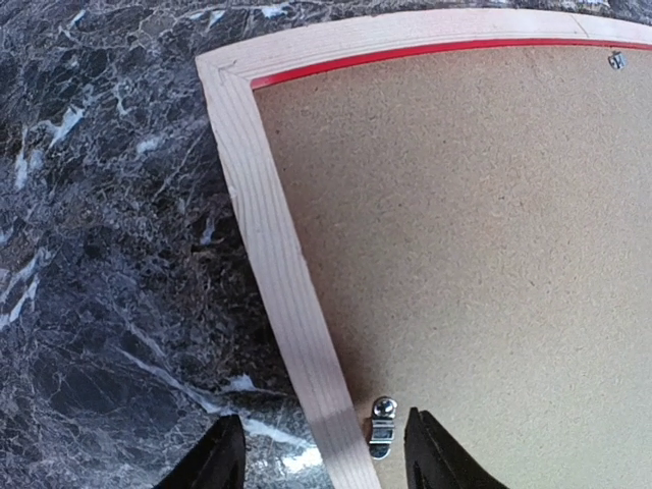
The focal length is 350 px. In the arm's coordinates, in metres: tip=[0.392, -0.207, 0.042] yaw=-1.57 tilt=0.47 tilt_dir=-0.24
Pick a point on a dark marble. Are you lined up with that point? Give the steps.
Dark marble: at (137, 338)
Going straight down, the gripper lands at: (321, 418)
Error right in the image ~ -0.066 m
Error up in the image ~ 0.023 m
Image right, in the arm's axes = (cos(yaw), sin(yaw)) = (cos(-1.57), sin(-1.57)) = (0.001, -1.000)
Image up, in the arm's axes = (-sin(yaw), cos(yaw)) = (1.000, 0.001)
Move = error right * image right + error up * image up = -0.066 * (0.001, -1.000) + 0.023 * (1.000, 0.001) = (0.023, 0.066) m
Target = tip + move = (0.392, -0.207) + (0.023, 0.066) = (0.415, -0.141) m
Length of the move = sqrt(0.023**2 + 0.066**2) = 0.070 m
Lined up (within 0.02 m)? 0.070 >= 0.02, so no
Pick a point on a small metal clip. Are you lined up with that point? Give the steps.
Small metal clip: at (383, 412)
Going straight down, the gripper lands at: (321, 418)
Error right in the image ~ 0.021 m
Error up in the image ~ -0.002 m
Image right, in the arm's axes = (cos(yaw), sin(yaw)) = (cos(-1.57), sin(-1.57)) = (0.001, -1.000)
Image up, in the arm's axes = (-sin(yaw), cos(yaw)) = (1.000, 0.001)
Move = error right * image right + error up * image up = 0.021 * (0.001, -1.000) + (-0.002) * (1.000, 0.001) = (-0.002, -0.021) m
Target = tip + move = (0.392, -0.207) + (-0.002, -0.021) = (0.390, -0.228) m
Length of the move = sqrt((-0.002)**2 + (-0.021)**2) = 0.021 m
Lined up (within 0.02 m)? 0.021 >= 0.02, so no
